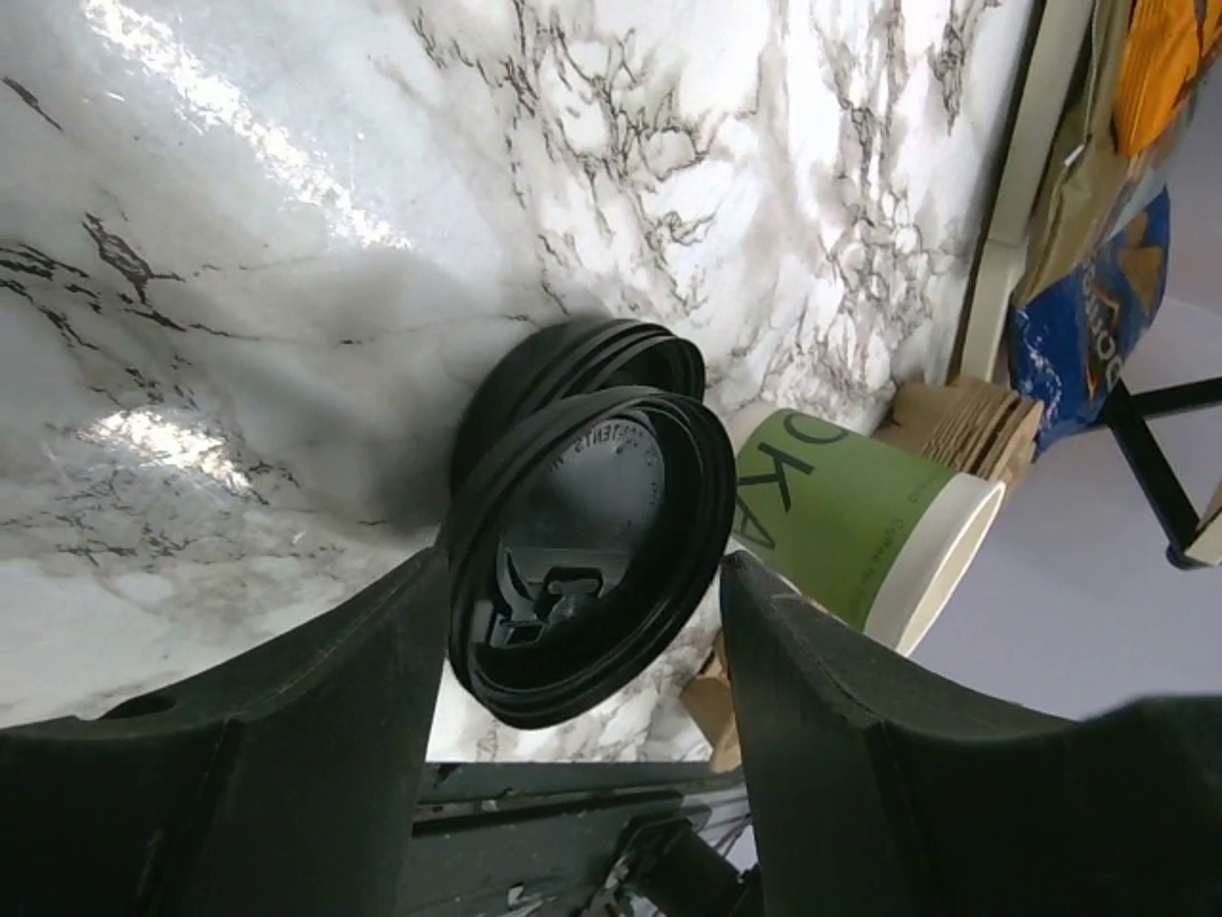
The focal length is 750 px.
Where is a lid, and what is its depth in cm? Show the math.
Location: (583, 535)
Edge pixels: (554, 723), (619, 319)
Apparent size = √((619 − 554)² + (723 − 319)²) = 409 px
True size ≈ 11.2 cm
Distance from the camera = focal length × true size ÷ apparent size = 750 × 11.2 ÷ 409 = 20.5 cm
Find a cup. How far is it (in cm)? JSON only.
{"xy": [875, 530], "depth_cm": 28.9}
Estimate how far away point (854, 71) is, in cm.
28.1
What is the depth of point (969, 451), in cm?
47.6
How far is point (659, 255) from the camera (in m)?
0.242
